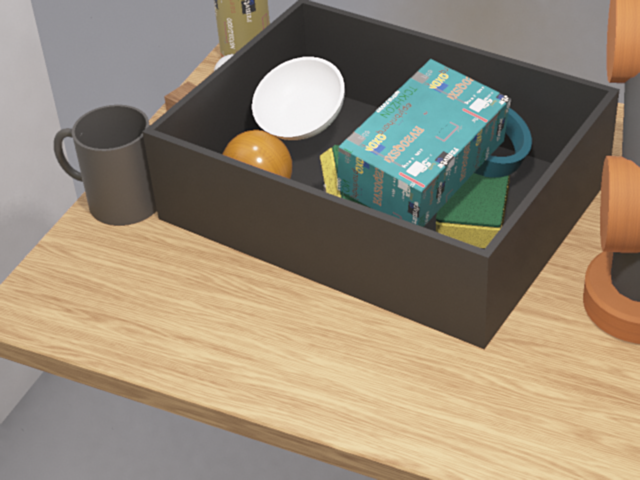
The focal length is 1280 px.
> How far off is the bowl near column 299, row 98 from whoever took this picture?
Roughly 1.43 m.
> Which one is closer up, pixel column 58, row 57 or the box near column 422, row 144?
The box near column 422, row 144.
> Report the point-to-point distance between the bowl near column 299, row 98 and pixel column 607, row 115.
Roughly 0.34 m.
